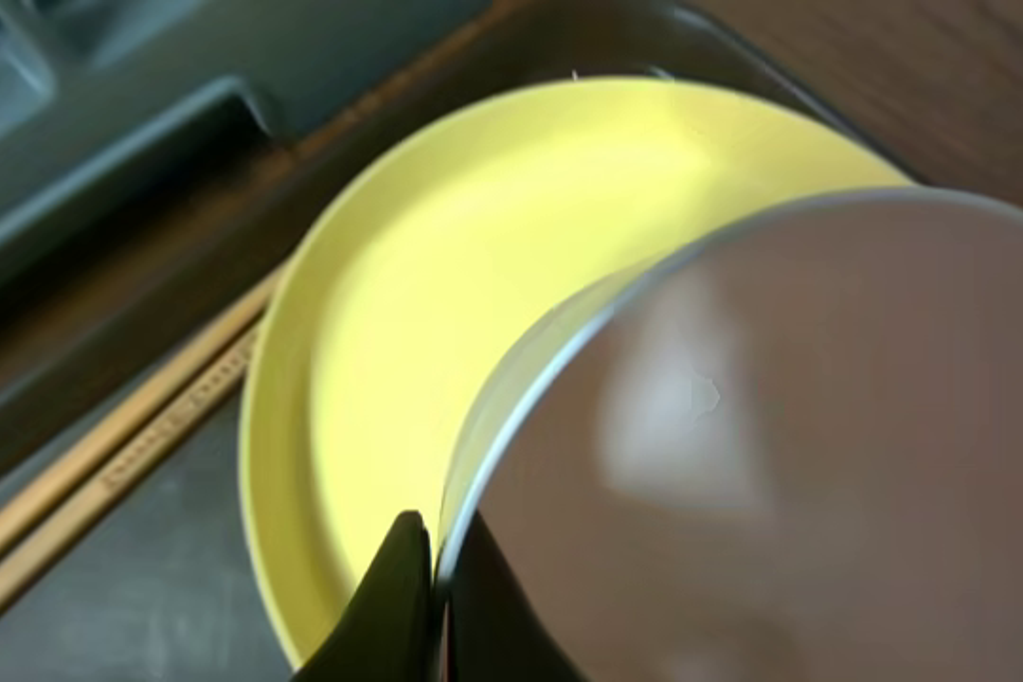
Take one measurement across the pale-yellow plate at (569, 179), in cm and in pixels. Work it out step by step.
Actual size ≈ 16.1 cm
Opposite edges: (243, 487), (739, 94)
Apparent size = √((739 − 243)² + (487 − 94)²) = 633 px
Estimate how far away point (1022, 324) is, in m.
0.10
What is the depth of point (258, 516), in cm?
14.0
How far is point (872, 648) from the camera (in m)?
0.12
